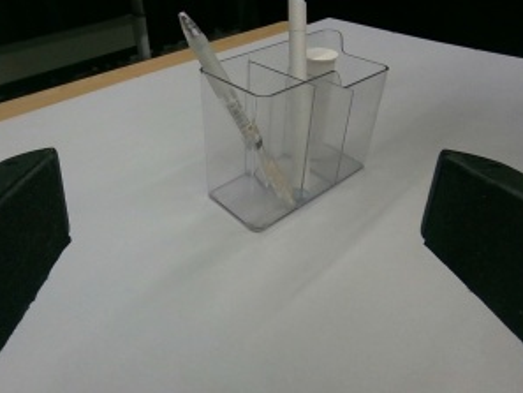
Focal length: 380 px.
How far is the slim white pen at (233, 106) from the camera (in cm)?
24.5
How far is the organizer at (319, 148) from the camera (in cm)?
27.9
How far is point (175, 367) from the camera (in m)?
0.19
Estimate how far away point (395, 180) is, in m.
0.30
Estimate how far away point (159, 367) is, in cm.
18.9
